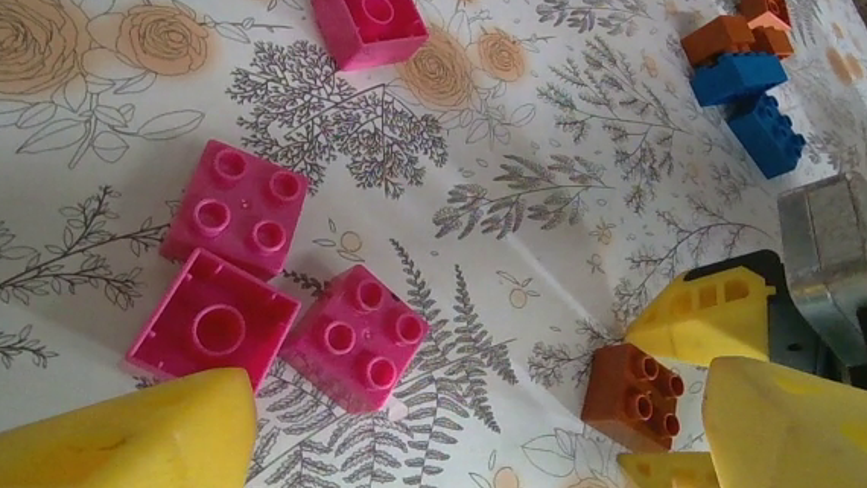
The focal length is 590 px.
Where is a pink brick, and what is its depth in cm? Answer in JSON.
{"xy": [356, 341], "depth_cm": 17.4}
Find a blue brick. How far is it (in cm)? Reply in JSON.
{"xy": [764, 133], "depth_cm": 37.3}
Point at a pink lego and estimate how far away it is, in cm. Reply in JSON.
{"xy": [368, 22], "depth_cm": 21.8}
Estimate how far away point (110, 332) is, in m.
0.156
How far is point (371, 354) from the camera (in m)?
0.174
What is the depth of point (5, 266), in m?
0.148
